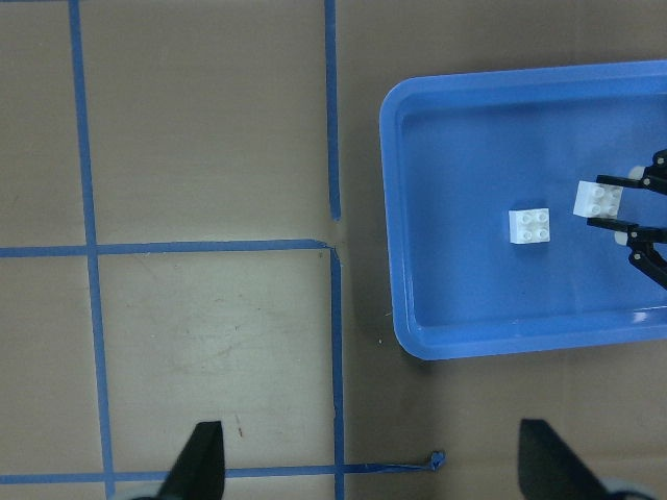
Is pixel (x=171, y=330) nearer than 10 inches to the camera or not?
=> no
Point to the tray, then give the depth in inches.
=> (x=469, y=155), 19 inches
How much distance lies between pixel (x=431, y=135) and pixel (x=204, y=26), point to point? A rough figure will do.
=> about 10 inches
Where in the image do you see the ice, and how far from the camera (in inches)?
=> not visible
